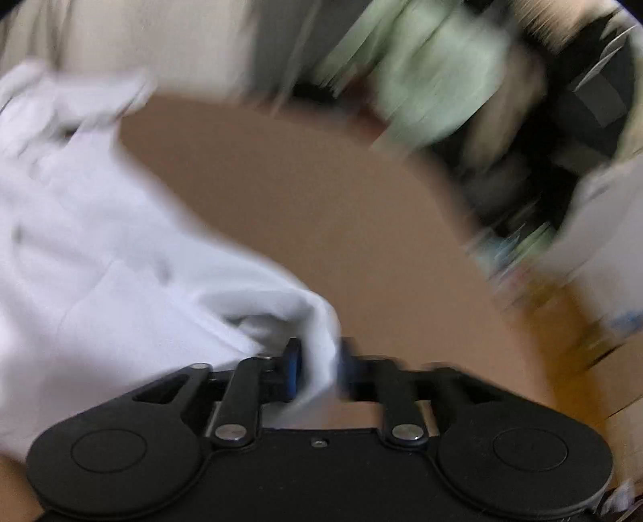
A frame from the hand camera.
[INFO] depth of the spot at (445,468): 46 mm
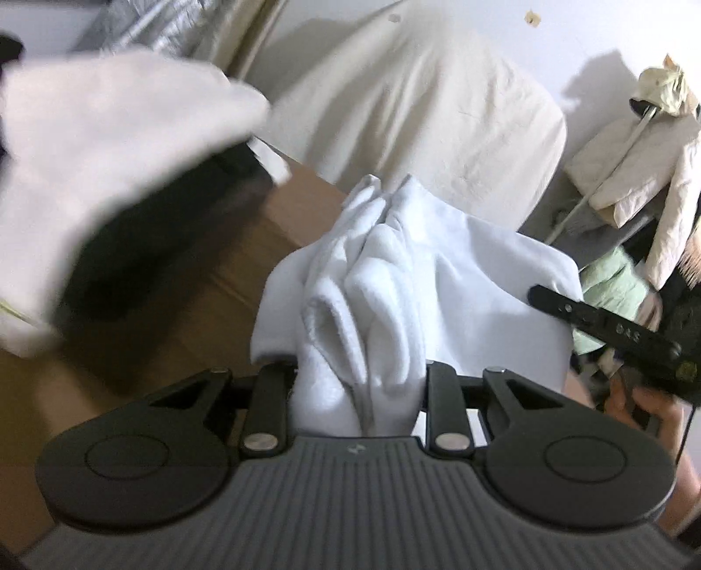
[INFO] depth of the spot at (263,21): 822 mm
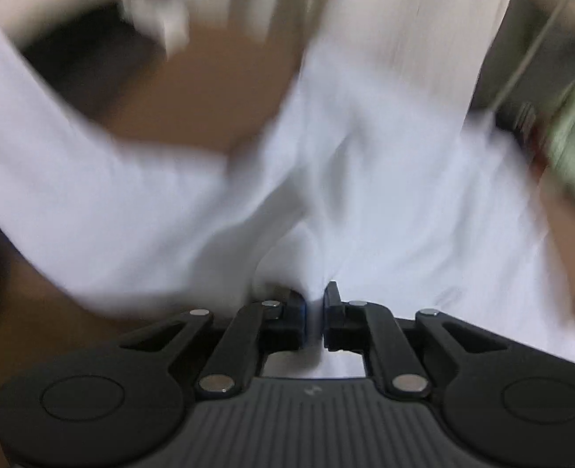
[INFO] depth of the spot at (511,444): 39 mm
